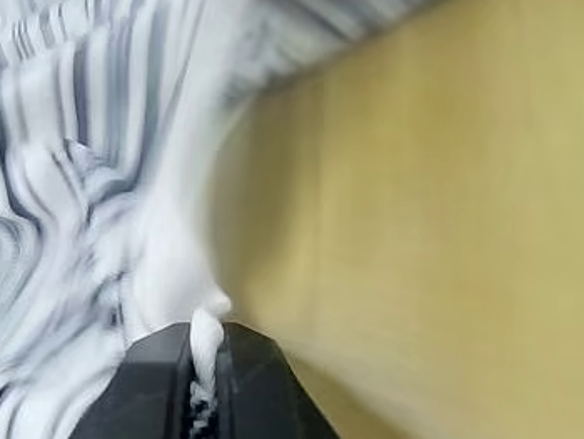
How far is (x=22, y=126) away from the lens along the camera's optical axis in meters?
0.143

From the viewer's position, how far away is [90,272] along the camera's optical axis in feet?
0.376

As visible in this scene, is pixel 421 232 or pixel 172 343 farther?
pixel 421 232

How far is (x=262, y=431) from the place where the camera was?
0.196 ft

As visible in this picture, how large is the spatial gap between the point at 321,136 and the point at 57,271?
73 mm

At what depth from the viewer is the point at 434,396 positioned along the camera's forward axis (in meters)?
0.090

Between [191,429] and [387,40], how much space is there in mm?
102

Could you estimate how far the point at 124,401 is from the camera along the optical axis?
0.209 feet

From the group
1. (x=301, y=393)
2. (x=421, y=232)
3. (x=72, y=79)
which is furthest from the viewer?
(x=72, y=79)

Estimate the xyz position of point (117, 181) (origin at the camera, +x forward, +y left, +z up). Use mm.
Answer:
(127, 44, 10)

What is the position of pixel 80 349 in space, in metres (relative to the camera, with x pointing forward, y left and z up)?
(0.106, 0.047, -0.029)

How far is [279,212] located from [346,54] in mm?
43

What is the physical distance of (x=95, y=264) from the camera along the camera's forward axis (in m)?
0.115

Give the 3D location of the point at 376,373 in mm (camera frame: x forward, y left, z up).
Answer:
(96, -16, -29)

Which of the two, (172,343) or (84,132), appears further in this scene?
(84,132)

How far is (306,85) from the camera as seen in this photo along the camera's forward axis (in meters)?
0.134

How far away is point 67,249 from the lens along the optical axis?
0.122m

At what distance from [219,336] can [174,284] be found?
0.072 ft

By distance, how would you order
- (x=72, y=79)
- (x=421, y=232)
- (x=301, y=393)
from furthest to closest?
1. (x=72, y=79)
2. (x=421, y=232)
3. (x=301, y=393)

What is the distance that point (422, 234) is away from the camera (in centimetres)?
10.8

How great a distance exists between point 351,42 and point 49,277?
0.307 feet

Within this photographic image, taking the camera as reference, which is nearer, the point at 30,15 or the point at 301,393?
the point at 301,393

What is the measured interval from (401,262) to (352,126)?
0.037 metres
